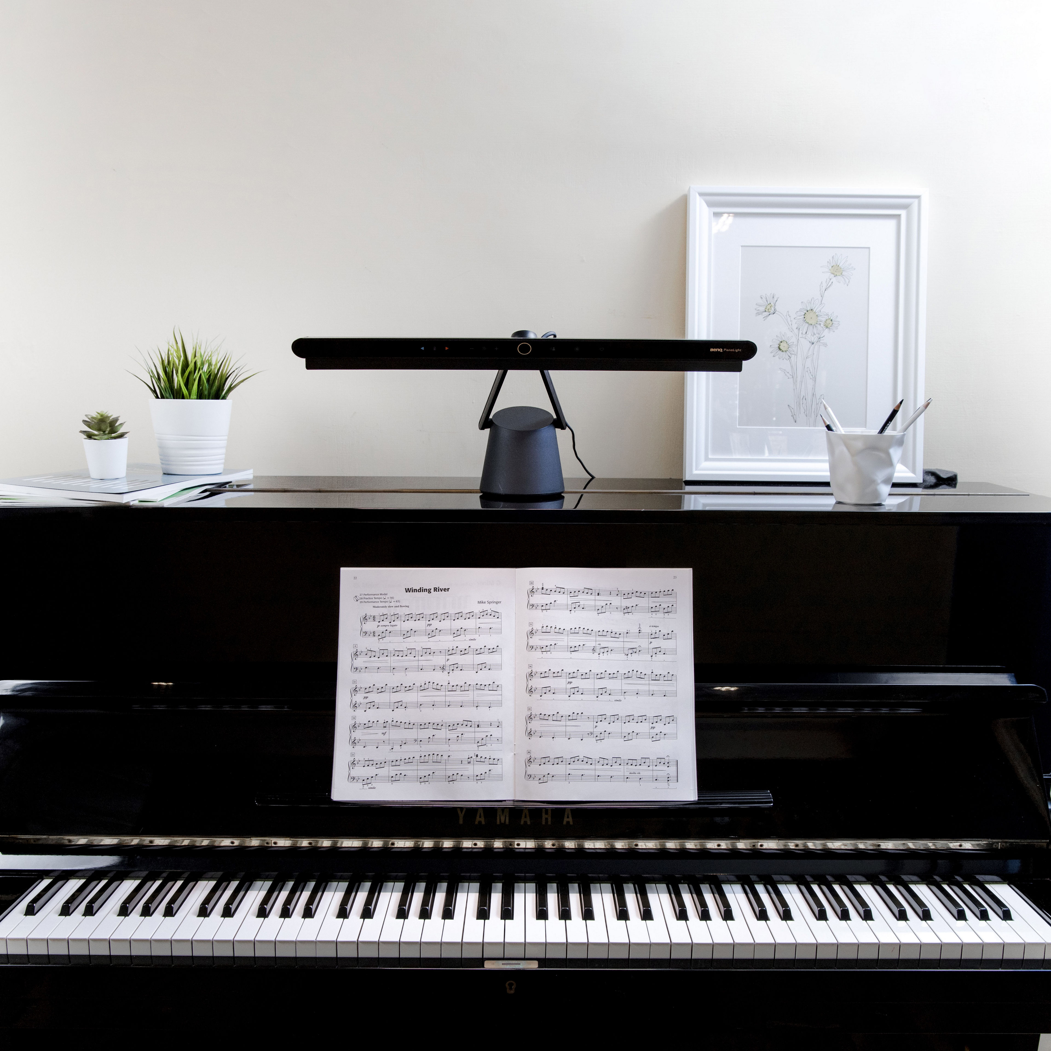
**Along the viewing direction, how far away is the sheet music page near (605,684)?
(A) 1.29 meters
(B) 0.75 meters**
(A) 1.29 meters

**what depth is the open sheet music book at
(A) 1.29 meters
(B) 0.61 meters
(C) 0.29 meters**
(A) 1.29 meters

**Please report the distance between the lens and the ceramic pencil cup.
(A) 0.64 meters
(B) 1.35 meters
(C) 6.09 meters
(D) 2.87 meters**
(B) 1.35 meters

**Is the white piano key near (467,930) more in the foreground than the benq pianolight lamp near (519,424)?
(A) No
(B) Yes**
(B) Yes

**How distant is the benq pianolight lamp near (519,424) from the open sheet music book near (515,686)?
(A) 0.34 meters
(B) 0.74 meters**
(A) 0.34 meters

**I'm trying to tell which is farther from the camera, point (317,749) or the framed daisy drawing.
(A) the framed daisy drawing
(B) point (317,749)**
(A) the framed daisy drawing

